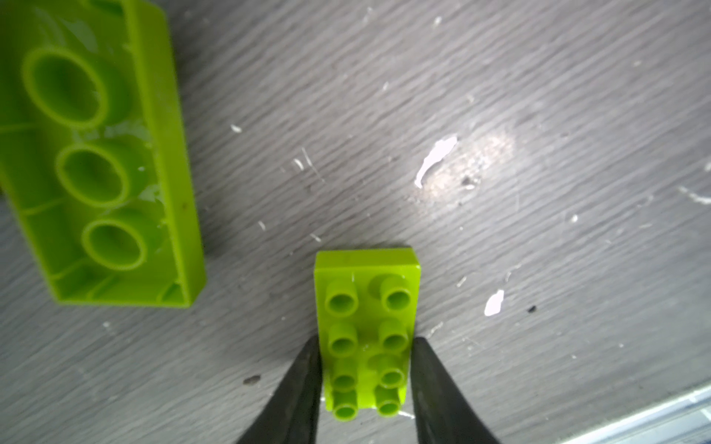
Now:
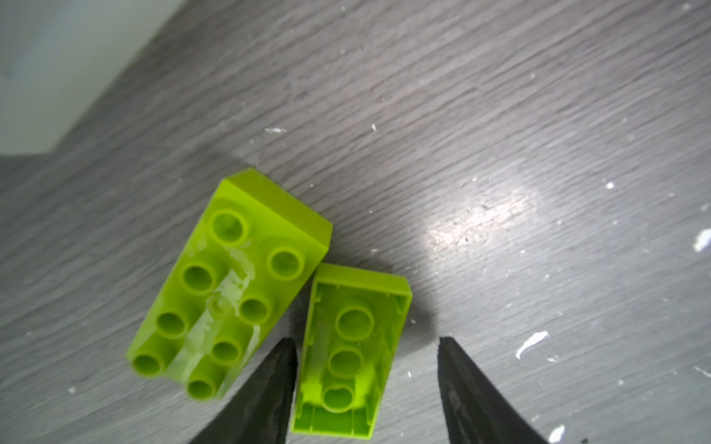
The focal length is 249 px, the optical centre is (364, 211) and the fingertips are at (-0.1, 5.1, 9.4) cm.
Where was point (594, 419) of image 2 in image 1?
[541, 277]
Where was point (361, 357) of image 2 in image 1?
[120, 170]
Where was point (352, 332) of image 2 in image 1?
[71, 110]
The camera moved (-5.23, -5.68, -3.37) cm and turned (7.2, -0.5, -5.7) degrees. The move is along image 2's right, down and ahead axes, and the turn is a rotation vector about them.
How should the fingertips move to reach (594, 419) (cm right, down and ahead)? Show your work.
In image 1: (541, 277)
Lens distortion: small, but non-square pixels can throw off triangulation
Depth: about 12.2 cm
Right of the camera: about 11.3 cm
Down from the camera: about 9.6 cm
Offset = (right, down, depth) - fingertips = (11.3, 9.6, 12.2) - (-0.1, 5.1, 9.4) = (11.4, 4.5, 2.8) cm
Would the fingertips close on that exact spot? no
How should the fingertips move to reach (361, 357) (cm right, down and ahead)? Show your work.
In image 1: (120, 170)
Lens distortion: small
Without the rotation = (120, 170) rotated by (-7.2, 0.5, 5.7) degrees = (132, 179)
Disparity in x = 132 - 361 = -229 px
Pixels from centre = 132 - 364 = -232 px
Depth = (focal length * move right - pixels from centre * move ahead) / disparity = (249 * (-5.23) - (-232) * (-3.37)) / (-229) = (-1302.27 - 781.84) / (-229) = -2084.11 / (-229) = 9.1 cm
Right of the camera: about -0.1 cm
Down from the camera: about 5.0 cm
Offset = (right, down, depth) - fingertips = (-0.1, 5.0, 9.1) - (-0.1, 5.1, 9.4) = (0.0, -0.1, -0.3) cm
Would the fingertips close on that exact spot? yes
